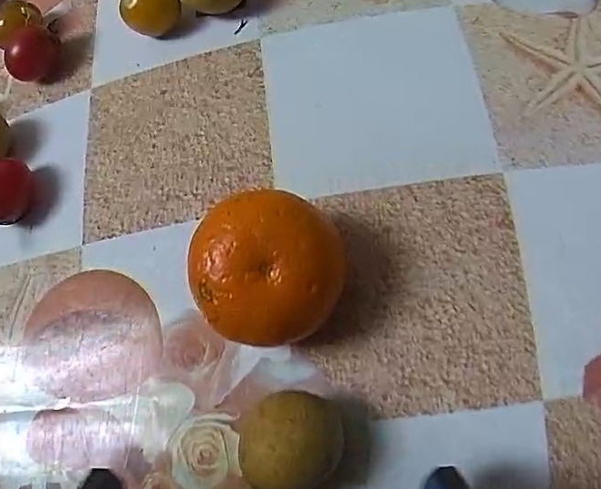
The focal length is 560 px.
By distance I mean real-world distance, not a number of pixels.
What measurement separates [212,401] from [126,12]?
136 mm

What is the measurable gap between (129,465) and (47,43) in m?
0.157

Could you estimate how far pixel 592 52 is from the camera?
15.8cm

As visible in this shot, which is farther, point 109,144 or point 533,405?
point 109,144

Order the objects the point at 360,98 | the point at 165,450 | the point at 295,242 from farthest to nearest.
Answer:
the point at 360,98 → the point at 165,450 → the point at 295,242

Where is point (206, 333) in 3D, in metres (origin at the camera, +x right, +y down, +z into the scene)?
(-0.027, 0.025, 0.156)

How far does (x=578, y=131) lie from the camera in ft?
0.496

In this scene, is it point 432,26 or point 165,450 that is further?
point 432,26

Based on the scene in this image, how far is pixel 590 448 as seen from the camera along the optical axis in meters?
0.125

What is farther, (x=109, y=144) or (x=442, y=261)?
(x=109, y=144)

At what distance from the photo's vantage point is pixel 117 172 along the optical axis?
17.9 centimetres

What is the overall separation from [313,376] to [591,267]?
0.083m

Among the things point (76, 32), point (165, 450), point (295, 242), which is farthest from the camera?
point (76, 32)

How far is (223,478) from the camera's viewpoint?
5.61 inches

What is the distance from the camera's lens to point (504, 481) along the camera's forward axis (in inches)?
5.00

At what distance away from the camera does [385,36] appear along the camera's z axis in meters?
0.174

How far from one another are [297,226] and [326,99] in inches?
2.37

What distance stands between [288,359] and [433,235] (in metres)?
0.052

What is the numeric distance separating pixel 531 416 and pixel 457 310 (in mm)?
34

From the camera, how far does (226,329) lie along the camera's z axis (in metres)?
0.132

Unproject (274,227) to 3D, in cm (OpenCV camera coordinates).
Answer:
(-0.6, -0.4, 12.7)

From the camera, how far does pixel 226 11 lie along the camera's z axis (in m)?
0.187

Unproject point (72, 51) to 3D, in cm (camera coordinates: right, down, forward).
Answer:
(-8.9, -8.1, 20.3)
